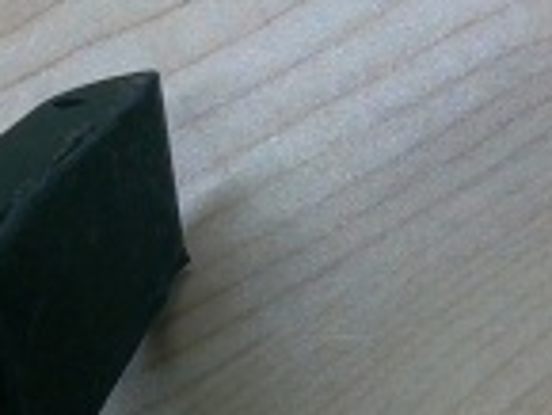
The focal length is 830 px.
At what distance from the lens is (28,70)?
0.115 m

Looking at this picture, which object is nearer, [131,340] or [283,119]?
[131,340]

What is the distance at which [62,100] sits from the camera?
0.089 metres

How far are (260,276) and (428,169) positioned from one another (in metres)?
0.024

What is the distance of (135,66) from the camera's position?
0.370 feet

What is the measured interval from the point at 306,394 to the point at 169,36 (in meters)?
0.050

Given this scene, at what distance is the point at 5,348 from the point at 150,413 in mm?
33

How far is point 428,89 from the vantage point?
10.4 cm

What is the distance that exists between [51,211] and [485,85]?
0.184 feet

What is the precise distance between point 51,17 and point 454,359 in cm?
7.0

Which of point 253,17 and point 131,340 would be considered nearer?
point 131,340

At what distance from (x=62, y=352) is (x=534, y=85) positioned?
0.063 meters

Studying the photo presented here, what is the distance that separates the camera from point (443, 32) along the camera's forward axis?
10.6 centimetres

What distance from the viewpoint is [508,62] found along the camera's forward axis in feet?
0.338

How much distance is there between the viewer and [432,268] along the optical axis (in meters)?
0.096

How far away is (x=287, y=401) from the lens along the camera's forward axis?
94mm

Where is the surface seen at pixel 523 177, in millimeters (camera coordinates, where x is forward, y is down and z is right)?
(98, -4, 30)

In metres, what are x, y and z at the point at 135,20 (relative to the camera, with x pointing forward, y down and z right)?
(0.115, -0.025, -0.018)

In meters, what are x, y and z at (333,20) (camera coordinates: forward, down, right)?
(0.110, -0.025, 0.008)

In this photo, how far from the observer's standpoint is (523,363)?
90 mm
